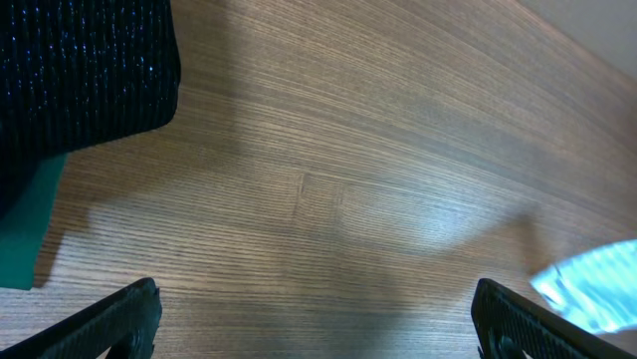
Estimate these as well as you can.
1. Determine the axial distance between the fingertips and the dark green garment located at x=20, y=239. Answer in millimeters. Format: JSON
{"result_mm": 65}
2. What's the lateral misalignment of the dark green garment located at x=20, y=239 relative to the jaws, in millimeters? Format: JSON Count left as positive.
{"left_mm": 155}
